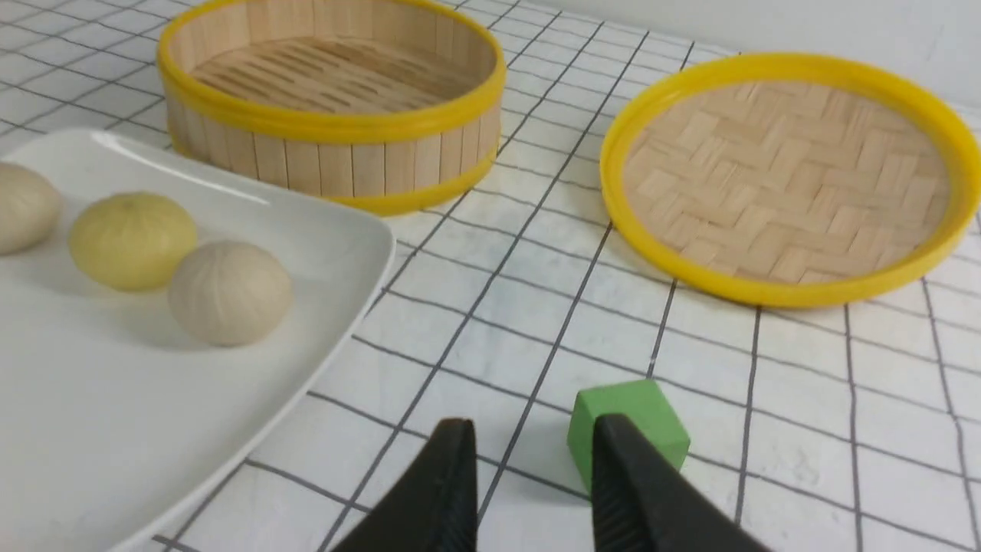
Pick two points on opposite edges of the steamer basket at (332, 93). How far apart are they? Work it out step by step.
Real span ~ 20.0 cm
Opposite edges: (167, 107), (499, 107)
Apparent span = 499 - 167 = 332 px
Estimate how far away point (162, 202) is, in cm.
34.3
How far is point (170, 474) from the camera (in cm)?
26.7
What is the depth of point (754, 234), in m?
0.425
